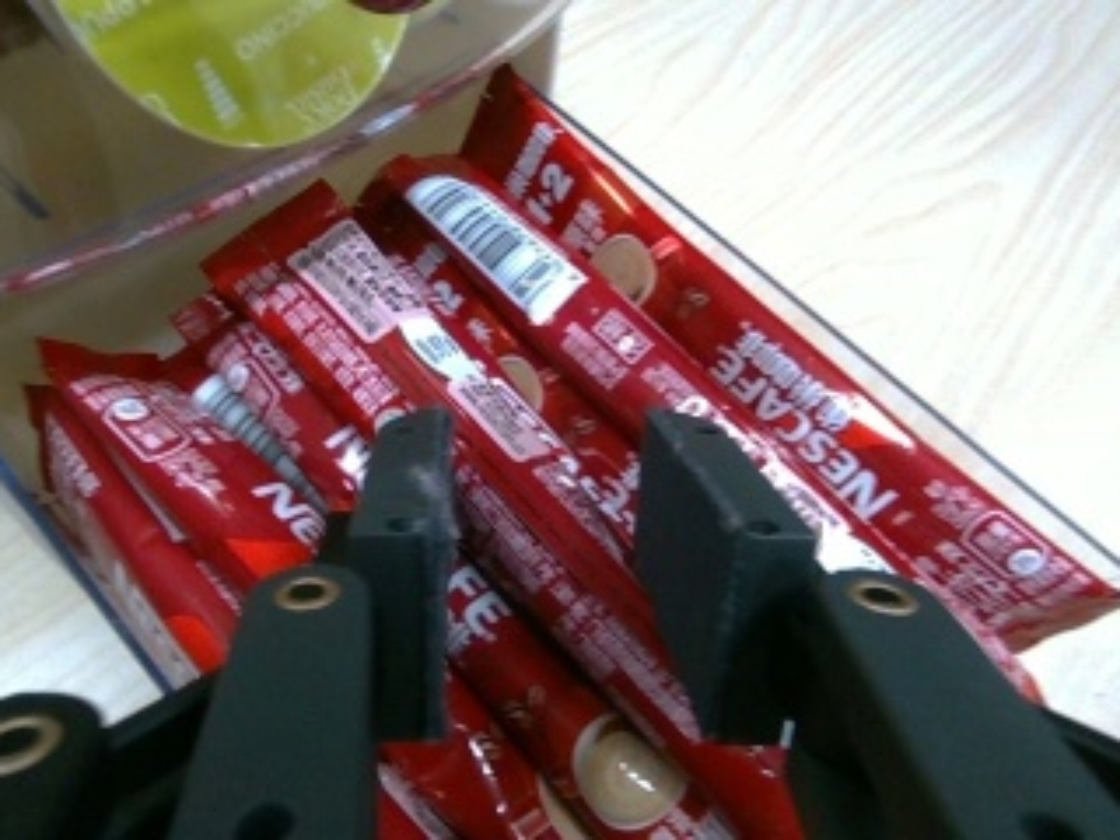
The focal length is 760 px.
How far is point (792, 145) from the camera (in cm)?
28.9
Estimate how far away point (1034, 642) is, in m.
0.134
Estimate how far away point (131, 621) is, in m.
0.121
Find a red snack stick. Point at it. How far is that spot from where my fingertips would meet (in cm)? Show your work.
Where the fingertips would meet: pixel (544, 470), depth ≈ 11.4 cm
Red snack stick: pixel (967, 547), depth ≈ 12.9 cm
Forward = object depth - fingertip depth = 12.9 - 11.4 = 1.5 cm
Right of the fingertips ≈ 7.4 cm
Down from the fingertips ≈ 1.4 cm
Straight-line distance = sqrt(forward^2 + right^2 + down^2) = sqrt(1.5^2 + 7.4^2 + 1.4^2) = 7.7 cm
